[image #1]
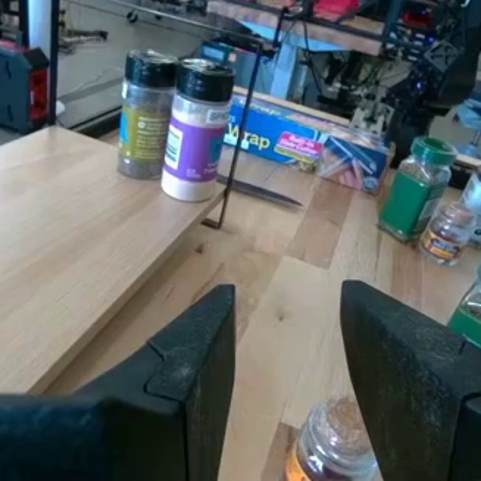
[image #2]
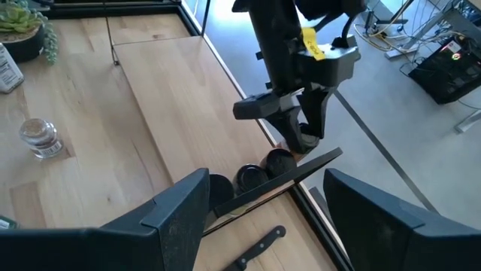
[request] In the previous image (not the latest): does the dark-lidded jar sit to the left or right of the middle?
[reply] Right
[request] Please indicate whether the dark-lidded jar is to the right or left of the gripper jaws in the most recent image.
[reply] Left
